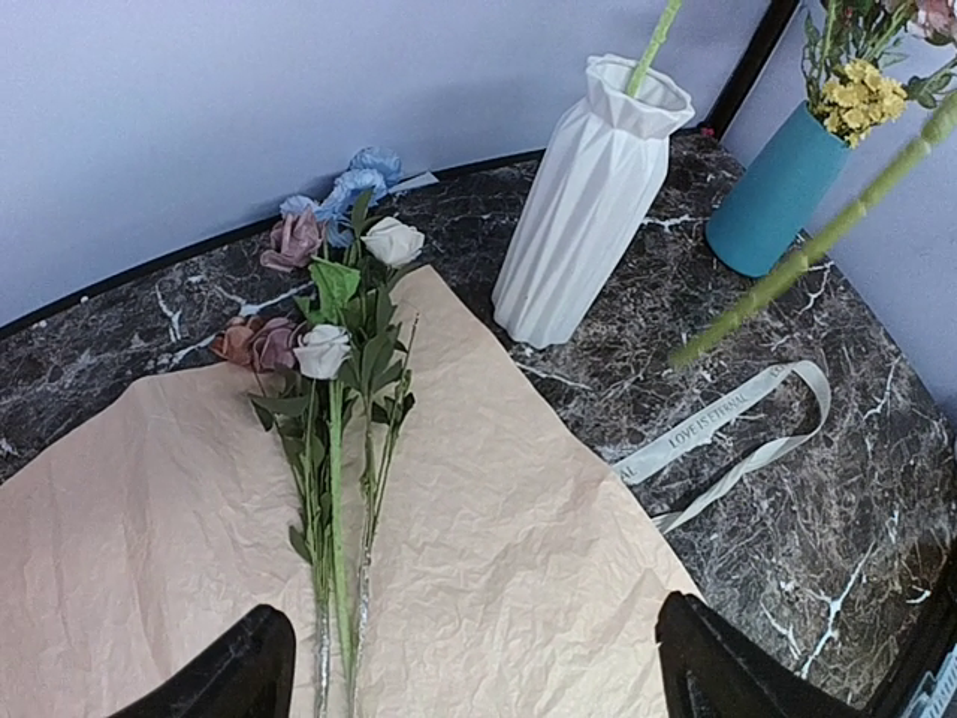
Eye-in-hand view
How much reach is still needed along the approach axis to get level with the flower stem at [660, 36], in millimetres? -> 252 mm
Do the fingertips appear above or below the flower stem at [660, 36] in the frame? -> below
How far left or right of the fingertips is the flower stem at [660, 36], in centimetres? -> 11.5 cm to the right
